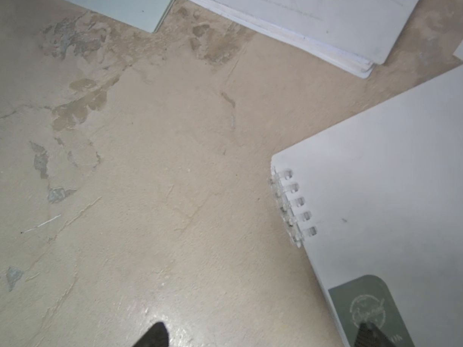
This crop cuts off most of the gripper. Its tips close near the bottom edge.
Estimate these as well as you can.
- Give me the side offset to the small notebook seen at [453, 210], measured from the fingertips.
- Right 4.5 inches.
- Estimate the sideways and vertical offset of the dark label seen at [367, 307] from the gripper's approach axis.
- Right 2.4 inches, down 1.3 inches.
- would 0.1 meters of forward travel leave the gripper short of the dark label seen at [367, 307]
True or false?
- False.
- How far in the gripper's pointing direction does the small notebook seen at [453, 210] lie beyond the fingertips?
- About 2.9 inches.
